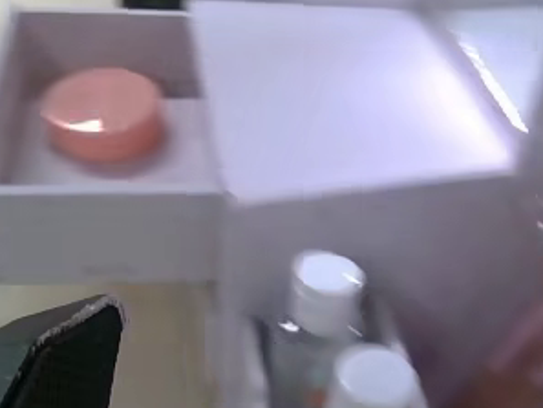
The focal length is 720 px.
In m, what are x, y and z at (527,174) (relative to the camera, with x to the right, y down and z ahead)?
(0.096, -0.011, 0.265)

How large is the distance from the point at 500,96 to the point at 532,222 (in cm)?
6.4

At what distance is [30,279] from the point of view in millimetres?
284

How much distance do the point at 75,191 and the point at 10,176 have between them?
0.227ft

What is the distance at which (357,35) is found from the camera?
1.174ft

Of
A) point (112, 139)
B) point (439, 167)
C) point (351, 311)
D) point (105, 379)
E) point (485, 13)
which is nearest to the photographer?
point (105, 379)

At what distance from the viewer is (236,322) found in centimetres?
29.0

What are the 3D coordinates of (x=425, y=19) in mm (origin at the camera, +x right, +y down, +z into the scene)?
(80, -96, 377)

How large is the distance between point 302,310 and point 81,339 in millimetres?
162

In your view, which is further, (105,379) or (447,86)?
(447,86)

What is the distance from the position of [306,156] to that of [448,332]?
0.10 m

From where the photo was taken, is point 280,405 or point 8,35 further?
point 8,35

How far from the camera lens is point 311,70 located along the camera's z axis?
329mm

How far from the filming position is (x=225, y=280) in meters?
0.28

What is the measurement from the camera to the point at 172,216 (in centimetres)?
27.2

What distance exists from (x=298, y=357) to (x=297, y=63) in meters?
0.14

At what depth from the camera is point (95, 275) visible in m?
0.29

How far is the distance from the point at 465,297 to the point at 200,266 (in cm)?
11.1

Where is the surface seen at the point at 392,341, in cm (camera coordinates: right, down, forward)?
(4.6, 5.2, 27.1)

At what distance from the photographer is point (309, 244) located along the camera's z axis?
0.27 meters

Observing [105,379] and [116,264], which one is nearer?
[105,379]

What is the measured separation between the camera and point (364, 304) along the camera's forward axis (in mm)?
288

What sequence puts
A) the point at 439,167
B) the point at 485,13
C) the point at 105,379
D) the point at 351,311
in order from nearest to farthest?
the point at 105,379
the point at 351,311
the point at 439,167
the point at 485,13
